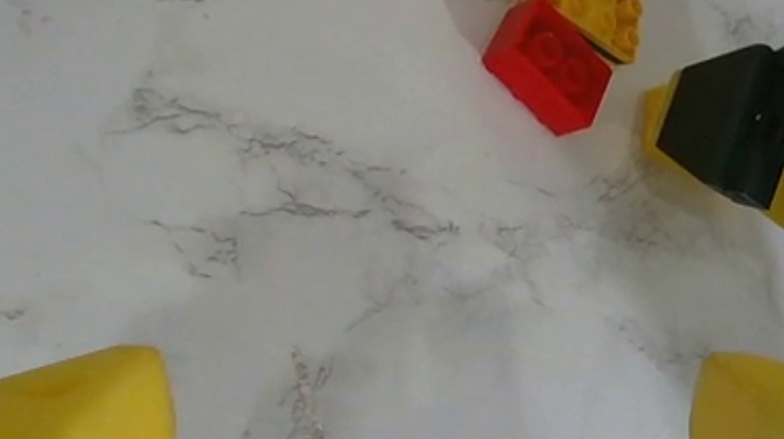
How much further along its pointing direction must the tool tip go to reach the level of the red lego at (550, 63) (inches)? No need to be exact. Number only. 9
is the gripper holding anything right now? no, nothing
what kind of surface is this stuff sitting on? a white surface with grey marble veining
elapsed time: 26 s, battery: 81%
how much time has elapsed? 26 s
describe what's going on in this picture a white marble-patterned surface takes up most of the view, and it's mostly empty in the middle. near the top right there's a red toy brick next to a yellow studded piece, with a black and yellow object at the right edge. two yellow gripper fingers poke in from the bottom corners.
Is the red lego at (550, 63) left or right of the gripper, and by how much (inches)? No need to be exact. right: 2
